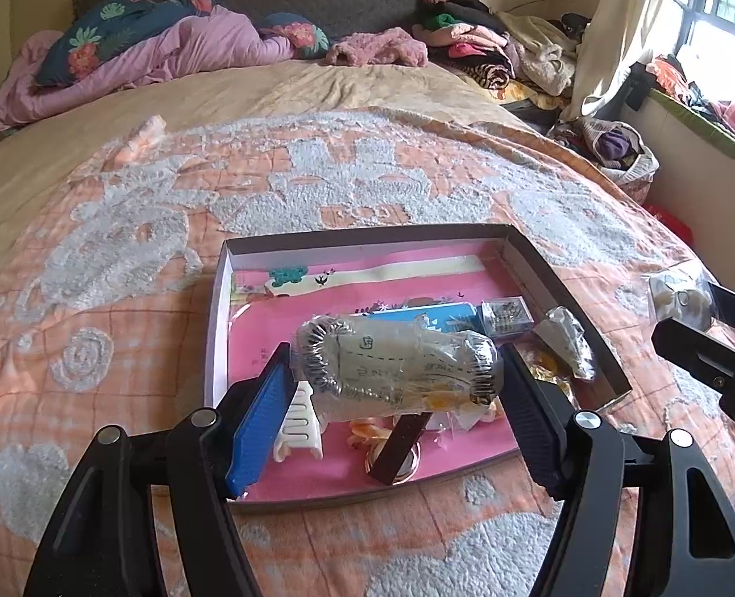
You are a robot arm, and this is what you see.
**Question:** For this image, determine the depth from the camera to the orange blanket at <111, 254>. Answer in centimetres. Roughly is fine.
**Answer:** 32 cm

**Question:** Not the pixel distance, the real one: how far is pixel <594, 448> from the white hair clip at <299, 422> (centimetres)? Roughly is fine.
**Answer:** 16 cm

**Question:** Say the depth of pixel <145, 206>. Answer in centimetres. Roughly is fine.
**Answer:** 38 cm

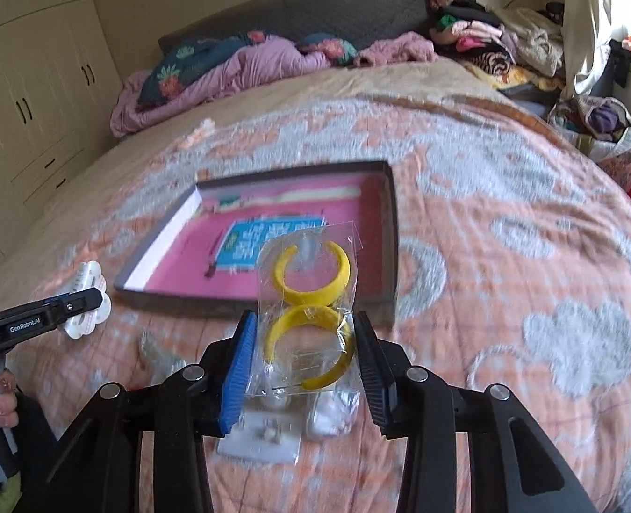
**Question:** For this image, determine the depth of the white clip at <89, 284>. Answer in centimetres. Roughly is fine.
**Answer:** 20 cm

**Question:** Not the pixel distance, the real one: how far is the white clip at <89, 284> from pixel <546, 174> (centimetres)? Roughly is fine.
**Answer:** 58 cm

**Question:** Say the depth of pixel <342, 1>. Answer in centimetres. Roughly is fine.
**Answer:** 135 cm

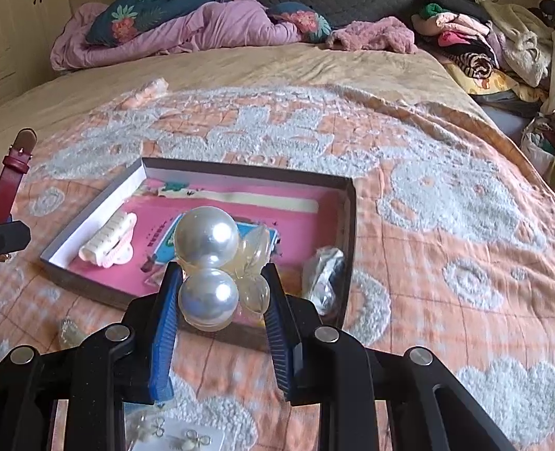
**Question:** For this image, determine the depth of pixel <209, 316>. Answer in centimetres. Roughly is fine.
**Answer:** 11 cm

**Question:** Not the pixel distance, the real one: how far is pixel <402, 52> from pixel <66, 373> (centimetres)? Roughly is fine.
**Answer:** 153 cm

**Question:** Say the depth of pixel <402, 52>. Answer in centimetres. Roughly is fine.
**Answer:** 121 cm

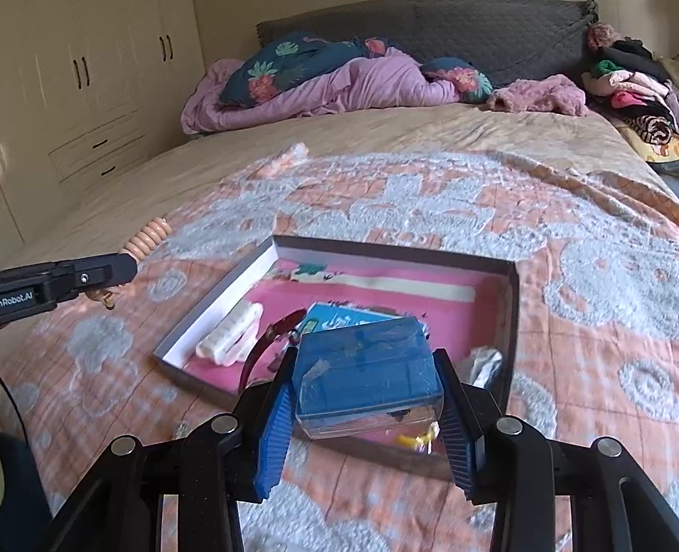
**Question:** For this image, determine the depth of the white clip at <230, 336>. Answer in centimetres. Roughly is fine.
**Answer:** 31 cm

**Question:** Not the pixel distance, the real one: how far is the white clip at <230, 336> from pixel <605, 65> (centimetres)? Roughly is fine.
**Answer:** 179 cm

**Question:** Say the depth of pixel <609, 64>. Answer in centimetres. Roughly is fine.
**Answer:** 101 cm

